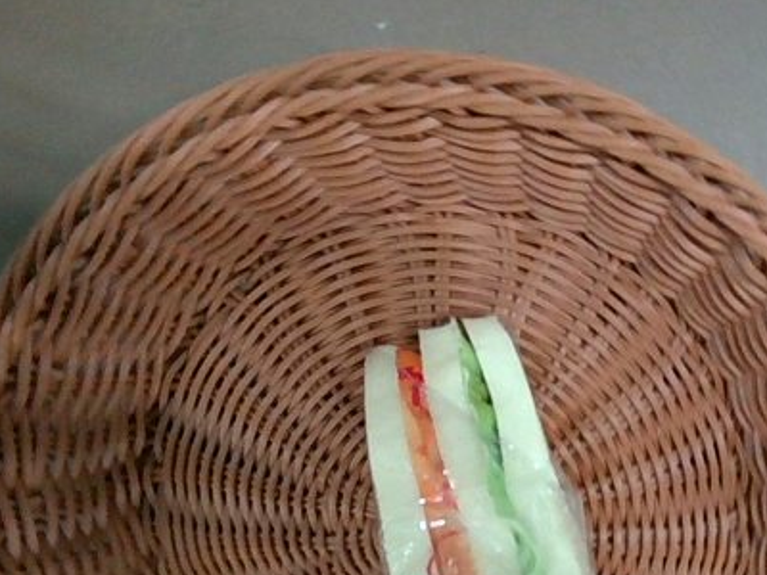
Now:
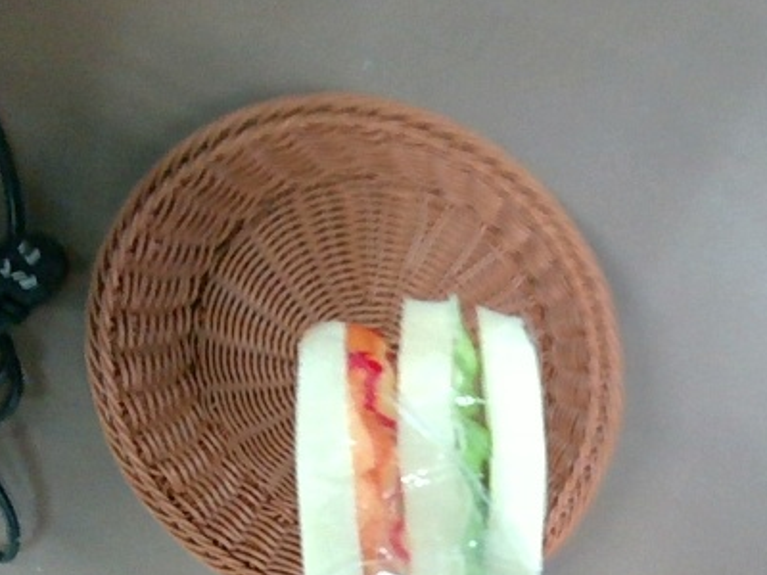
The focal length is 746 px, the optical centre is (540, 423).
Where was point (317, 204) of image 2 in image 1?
[325, 265]
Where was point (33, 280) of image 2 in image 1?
out of view
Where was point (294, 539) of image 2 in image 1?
out of view
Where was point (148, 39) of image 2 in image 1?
[12, 32]
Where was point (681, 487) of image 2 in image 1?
out of view
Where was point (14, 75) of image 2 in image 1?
out of view
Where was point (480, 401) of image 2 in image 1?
moved
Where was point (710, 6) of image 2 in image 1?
out of view
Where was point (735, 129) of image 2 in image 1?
out of view
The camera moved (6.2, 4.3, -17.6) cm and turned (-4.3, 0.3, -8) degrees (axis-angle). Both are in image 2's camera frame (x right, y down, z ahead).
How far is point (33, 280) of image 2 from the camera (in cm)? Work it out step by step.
Match in image 1: out of view, so can't triangulate
Depth by eye ≈ 42.4 cm
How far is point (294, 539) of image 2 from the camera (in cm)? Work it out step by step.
Match in image 1: out of view, so can't triangulate
Depth by eye ≈ 46.3 cm
